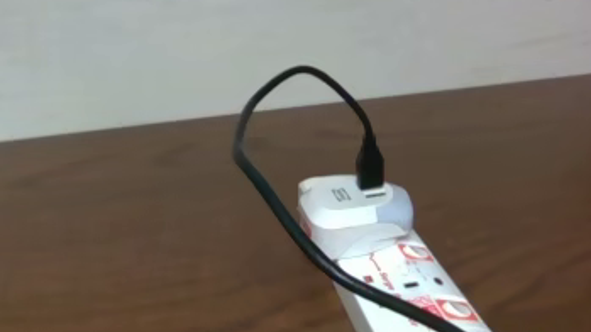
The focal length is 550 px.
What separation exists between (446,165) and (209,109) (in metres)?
0.25

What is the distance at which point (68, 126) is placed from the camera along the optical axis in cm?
56.9

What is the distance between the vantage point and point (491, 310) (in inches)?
13.29

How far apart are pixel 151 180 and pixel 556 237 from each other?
0.32 m

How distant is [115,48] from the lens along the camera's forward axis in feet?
1.79

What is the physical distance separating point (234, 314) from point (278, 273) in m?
0.05

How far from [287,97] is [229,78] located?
73mm

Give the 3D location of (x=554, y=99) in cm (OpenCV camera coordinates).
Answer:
(26.7, -6.9, 61.4)

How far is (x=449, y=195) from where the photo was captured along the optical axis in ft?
1.49

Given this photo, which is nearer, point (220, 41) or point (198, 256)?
point (198, 256)

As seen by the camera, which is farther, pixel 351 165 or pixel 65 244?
pixel 351 165

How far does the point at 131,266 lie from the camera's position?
0.38 m

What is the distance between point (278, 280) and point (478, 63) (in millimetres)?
406

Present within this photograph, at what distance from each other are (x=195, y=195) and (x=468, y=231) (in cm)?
21.6

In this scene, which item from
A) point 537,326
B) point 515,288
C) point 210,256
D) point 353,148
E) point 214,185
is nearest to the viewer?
point 537,326

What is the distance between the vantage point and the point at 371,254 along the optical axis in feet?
1.14

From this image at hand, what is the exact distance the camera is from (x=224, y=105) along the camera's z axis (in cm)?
60.2

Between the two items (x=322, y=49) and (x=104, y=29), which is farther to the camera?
(x=322, y=49)

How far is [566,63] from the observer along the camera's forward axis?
67.9cm

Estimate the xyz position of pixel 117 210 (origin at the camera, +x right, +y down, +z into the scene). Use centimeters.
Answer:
(-14.9, 3.7, 44.3)

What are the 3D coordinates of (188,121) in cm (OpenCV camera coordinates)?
(-11.8, -4.9, 59.5)

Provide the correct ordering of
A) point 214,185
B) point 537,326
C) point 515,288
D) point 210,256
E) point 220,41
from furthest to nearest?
point 220,41 → point 214,185 → point 210,256 → point 515,288 → point 537,326

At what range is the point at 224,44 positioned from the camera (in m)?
0.57
